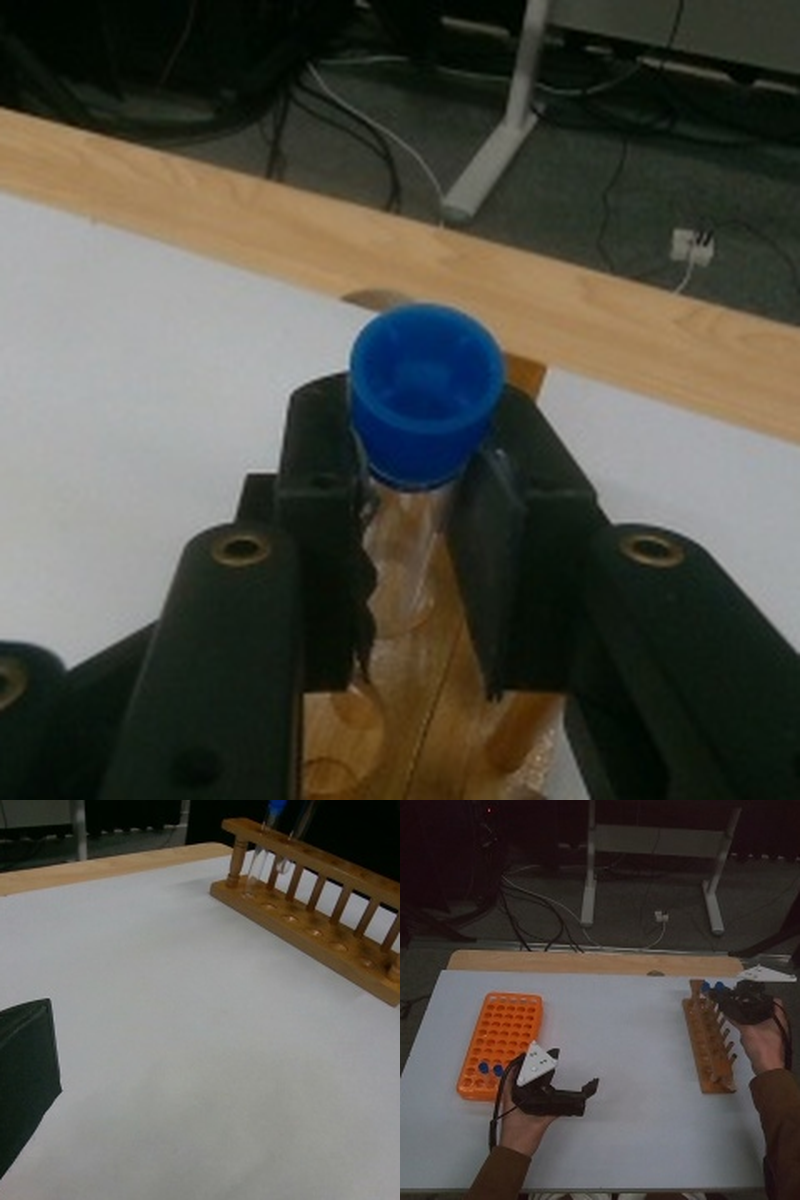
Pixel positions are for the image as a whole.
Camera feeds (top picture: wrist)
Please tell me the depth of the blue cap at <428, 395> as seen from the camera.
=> Approximately 3.3 inches
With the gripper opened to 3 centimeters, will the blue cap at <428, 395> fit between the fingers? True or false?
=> True
